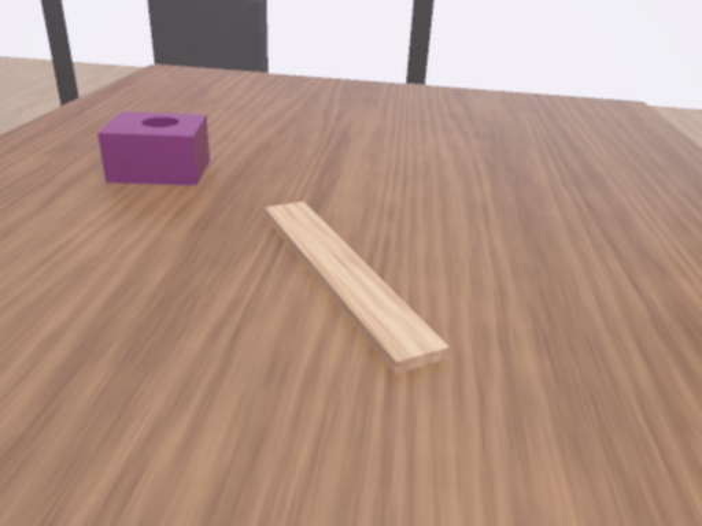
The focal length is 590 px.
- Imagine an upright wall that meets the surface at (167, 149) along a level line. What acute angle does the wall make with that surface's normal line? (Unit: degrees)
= 90
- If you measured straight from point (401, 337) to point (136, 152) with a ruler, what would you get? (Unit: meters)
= 0.258
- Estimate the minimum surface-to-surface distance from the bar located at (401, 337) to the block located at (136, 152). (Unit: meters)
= 0.074
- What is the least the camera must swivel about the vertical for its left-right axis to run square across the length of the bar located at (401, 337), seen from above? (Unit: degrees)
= 28
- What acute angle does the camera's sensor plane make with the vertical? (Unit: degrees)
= 29
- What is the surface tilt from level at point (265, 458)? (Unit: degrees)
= 0
